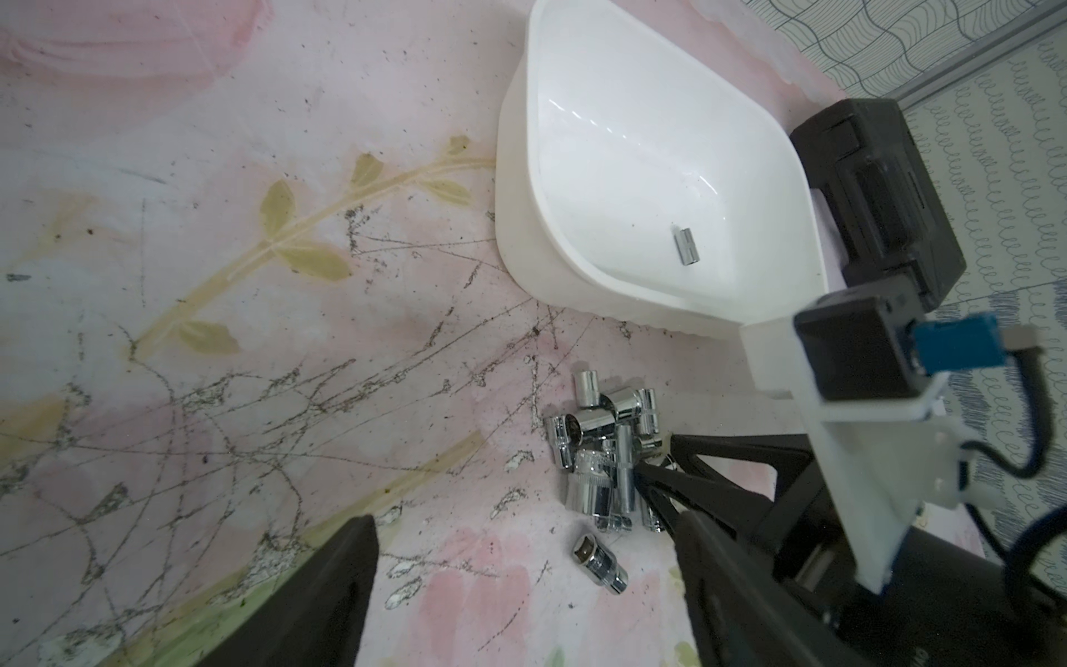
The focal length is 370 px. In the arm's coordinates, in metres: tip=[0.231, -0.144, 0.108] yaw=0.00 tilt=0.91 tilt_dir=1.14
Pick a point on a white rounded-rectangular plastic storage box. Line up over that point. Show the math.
White rounded-rectangular plastic storage box: pixel (639, 151)
Spot straight below the gripper: (435, 504)
Error right in the image ≈ 0.137 m
Error up in the image ≈ 0.229 m
Image right, in the arm's axes = (cos(yaw), sin(yaw)) = (cos(0.00), sin(0.00)) = (1.000, 0.000)
Image up, in the arm's axes = (-sin(yaw), cos(yaw)) = (0.000, 1.000)
Move = error right × image right + error up × image up = 0.137 × (1.000, 0.000) + 0.229 × (0.000, 1.000) = (0.137, 0.229) m
Target = tip + move = (0.231, -0.144) + (0.137, 0.229) = (0.368, 0.085) m
Distance to move = √(0.137² + 0.229²) = 0.267 m
Lined up before the move (within 0.02 m)? 0.267 ≥ 0.02, so no
